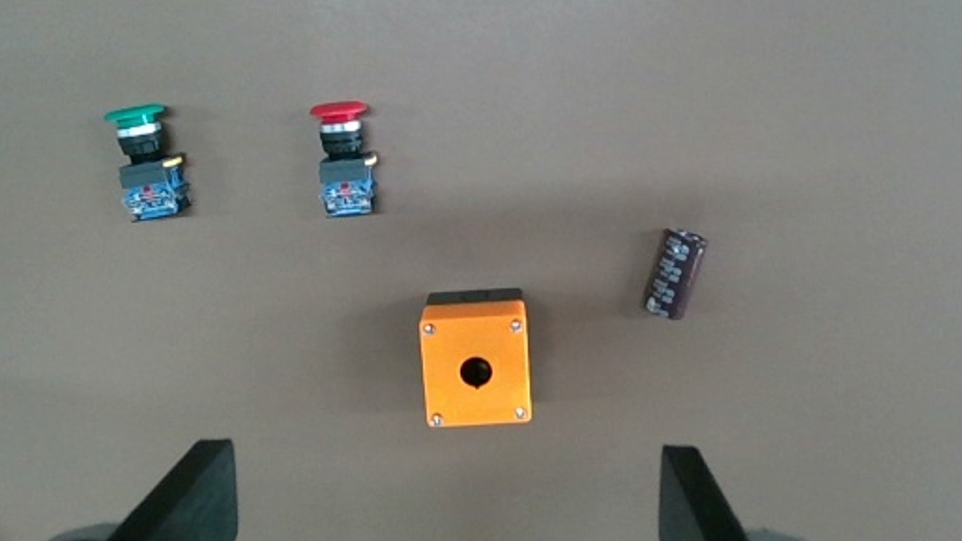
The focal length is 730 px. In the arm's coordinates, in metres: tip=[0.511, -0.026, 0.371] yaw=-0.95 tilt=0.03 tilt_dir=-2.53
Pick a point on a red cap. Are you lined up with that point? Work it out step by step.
Red cap: at (334, 113)
Spot straight below the gripper: (482, 203)
Error right in the image ≈ -0.100 m
Error up in the image ≈ 0.069 m
Image right, in the arm's axes = (cos(yaw), sin(yaw)) = (cos(-0.95), sin(-0.95)) = (0.582, -0.813)
Image up, in the arm's axes = (-sin(yaw), cos(yaw)) = (0.813, 0.582)
Move = error right × image right + error up × image up = -0.100 × (0.582, -0.813) + 0.069 × (0.813, 0.582) = (-0.002, 0.121) m
New position = tip + move = (0.511, -0.026) + (-0.002, 0.121) = (0.509, 0.095) m
Distance to move = √((-0.002)² + 0.121²) = 0.121 m
Lined up (within 0.02 m)? 0.121 ≥ 0.02, so no
